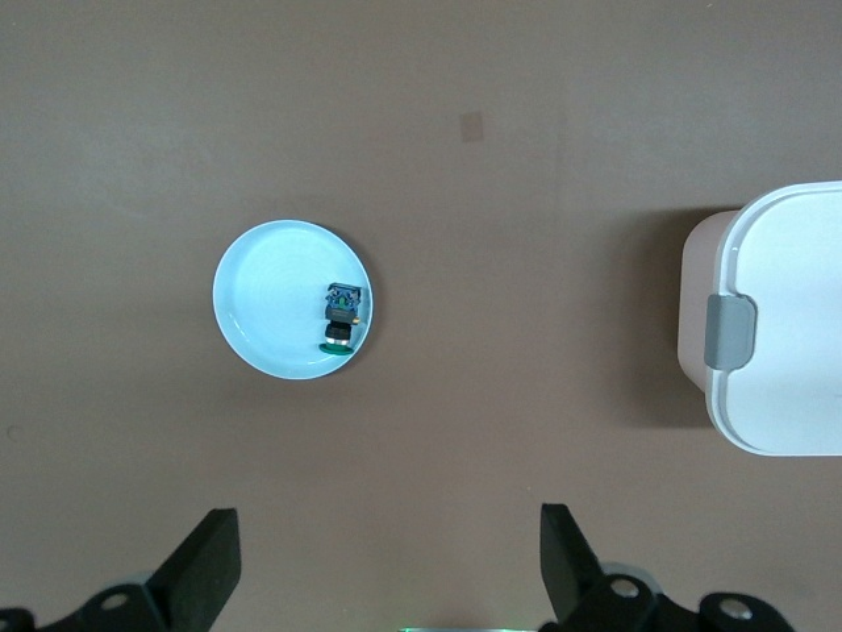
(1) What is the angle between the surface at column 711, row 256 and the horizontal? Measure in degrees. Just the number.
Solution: 79
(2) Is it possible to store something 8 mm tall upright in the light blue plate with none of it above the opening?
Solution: Yes.
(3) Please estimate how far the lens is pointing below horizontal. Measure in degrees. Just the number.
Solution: 78
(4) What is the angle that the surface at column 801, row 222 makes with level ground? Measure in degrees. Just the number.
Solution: 1
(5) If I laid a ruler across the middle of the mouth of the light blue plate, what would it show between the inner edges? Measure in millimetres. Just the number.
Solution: 174
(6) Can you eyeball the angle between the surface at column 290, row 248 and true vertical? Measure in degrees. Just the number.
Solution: 88
